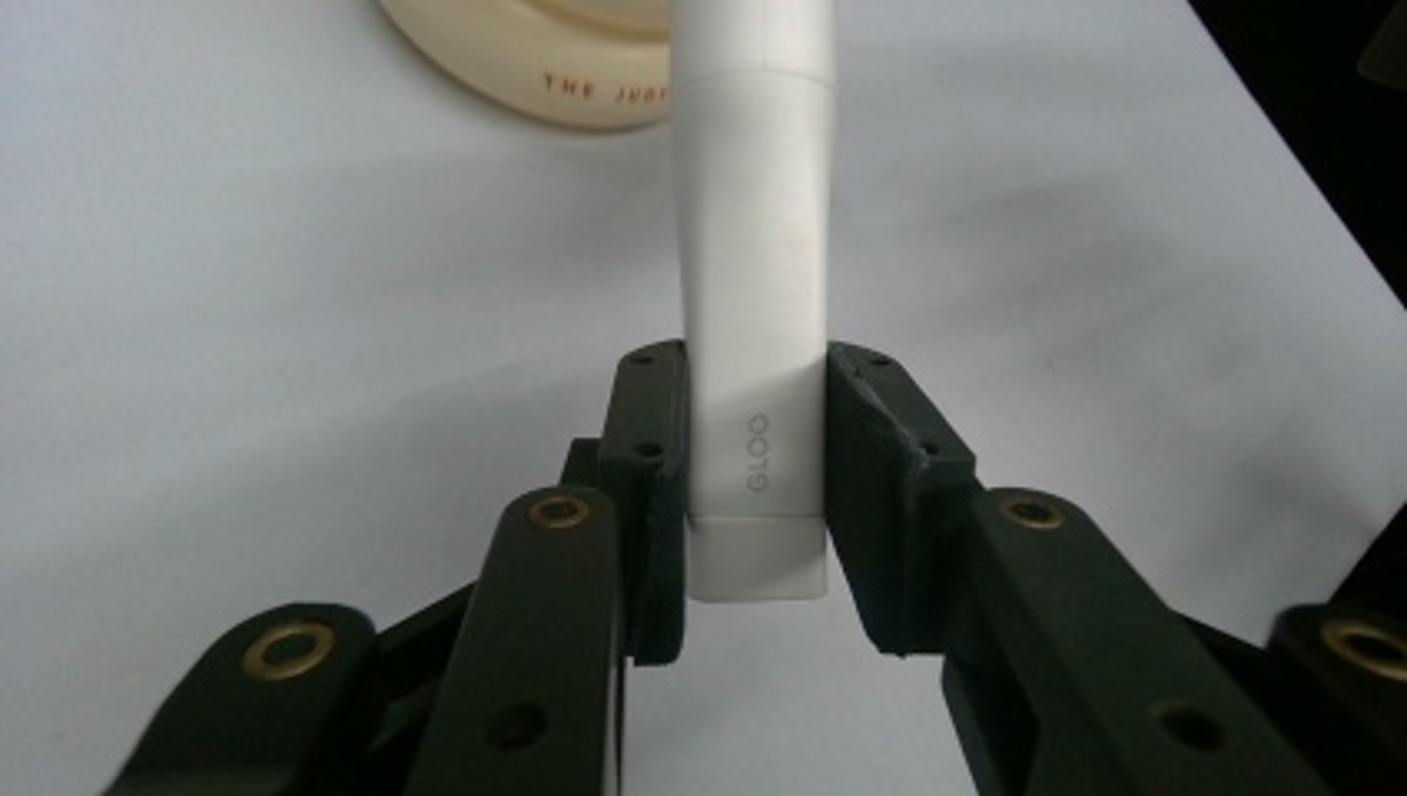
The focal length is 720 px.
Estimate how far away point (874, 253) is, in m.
0.219
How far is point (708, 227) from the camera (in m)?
0.089
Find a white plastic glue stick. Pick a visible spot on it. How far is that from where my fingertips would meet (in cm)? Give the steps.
Where the fingertips would meet: at (767, 411), depth ~ 11.2 cm
White plastic glue stick: at (754, 44), depth ~ 8.6 cm
Forward = object depth - fingertip depth = 8.6 - 11.2 = -2.6 cm
Right of the fingertips ~ -0.4 cm
Down from the fingertips ~ -4.4 cm
Total distance = sqrt(forward**2 + right**2 + down**2) = sqrt((-2.6)**2 + (-0.4)**2 + (-4.4)**2) = 5.1 cm
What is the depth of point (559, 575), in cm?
6.2
